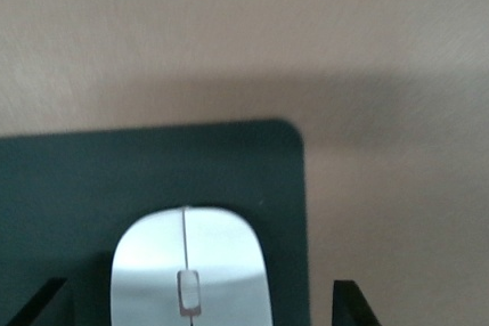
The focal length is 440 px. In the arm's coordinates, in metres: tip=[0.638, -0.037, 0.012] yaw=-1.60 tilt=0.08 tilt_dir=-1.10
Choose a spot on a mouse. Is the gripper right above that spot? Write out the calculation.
Mouse: pixel (189, 290)
Spot straight below the gripper: (202, 303)
Offset right in the picture: about -0.005 m
Offset up in the picture: about 0.006 m
Picture right, in the arm's axes = (cos(yaw), sin(yaw)) = (cos(-1.60), sin(-1.60)) = (-0.029, -1.000)
Picture up, in the arm's axes = (-sin(yaw), cos(yaw)) = (1.000, -0.029)
Move = offset right * picture right + offset up * picture up = -0.005 * (-0.029, -1.000) + 0.006 * (1.000, -0.029) = (0.006, 0.005) m
Target = tip + move = (0.638, -0.037) + (0.006, 0.005) = (0.644, -0.032) m
Length of the move = sqrt(0.006^2 + 0.005^2) = 0.008 m
Lined up (within 0.02 m)? 0.008 < 0.02, so yes
